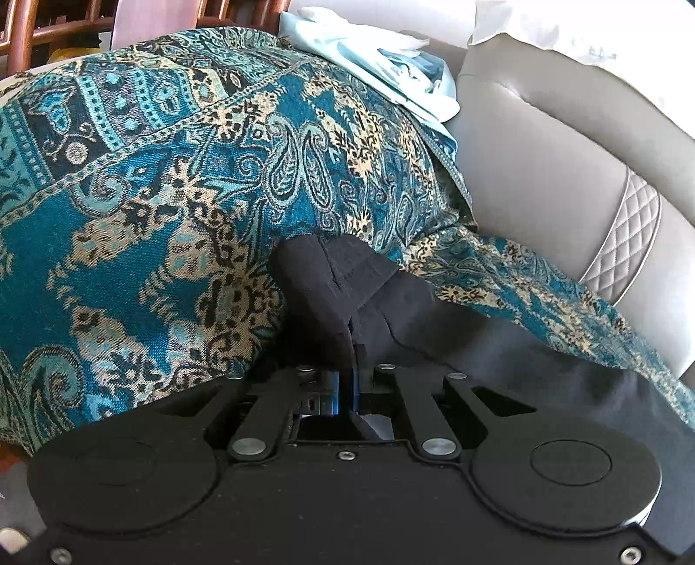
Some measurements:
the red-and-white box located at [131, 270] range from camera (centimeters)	not in view
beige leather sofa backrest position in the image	[564, 183]
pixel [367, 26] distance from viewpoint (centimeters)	51.4
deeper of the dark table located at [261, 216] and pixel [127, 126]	not in view
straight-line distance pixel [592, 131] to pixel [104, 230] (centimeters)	61.5
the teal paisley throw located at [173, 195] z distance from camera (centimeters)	14.4
